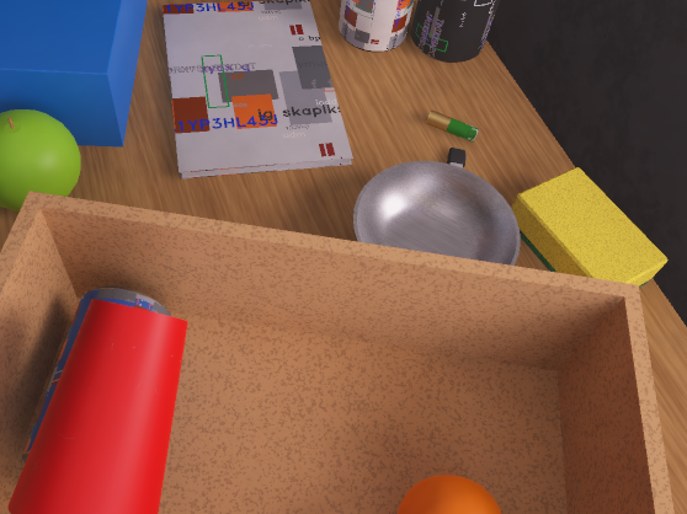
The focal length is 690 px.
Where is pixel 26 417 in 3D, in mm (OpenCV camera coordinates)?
(-216, 109, 468)

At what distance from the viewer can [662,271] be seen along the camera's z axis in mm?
829

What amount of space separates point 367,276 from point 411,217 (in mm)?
164

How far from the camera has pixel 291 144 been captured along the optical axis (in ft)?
2.088

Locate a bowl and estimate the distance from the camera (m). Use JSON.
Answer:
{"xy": [437, 213], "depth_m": 0.617}

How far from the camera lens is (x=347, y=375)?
0.524 metres

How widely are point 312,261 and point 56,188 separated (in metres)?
0.230

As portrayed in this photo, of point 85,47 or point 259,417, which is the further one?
point 85,47

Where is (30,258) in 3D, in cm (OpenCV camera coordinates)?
(-19.8, 0.1, 43.3)

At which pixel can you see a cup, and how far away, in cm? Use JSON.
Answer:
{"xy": [106, 428], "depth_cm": 34.7}

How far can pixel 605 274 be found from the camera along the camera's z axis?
1.846 ft

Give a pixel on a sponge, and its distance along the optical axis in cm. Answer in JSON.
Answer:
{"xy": [584, 231], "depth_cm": 58.5}

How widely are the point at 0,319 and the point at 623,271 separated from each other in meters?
0.460

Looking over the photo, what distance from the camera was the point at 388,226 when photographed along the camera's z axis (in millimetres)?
602

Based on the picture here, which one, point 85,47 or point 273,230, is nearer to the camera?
point 273,230

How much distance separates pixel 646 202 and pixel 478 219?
0.328 meters

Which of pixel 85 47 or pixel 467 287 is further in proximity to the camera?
pixel 85 47

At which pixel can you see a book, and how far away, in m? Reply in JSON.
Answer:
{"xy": [251, 89], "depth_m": 0.670}

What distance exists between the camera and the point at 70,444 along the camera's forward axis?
0.344 metres

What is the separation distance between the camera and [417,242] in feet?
1.964

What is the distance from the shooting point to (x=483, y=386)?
0.532 m
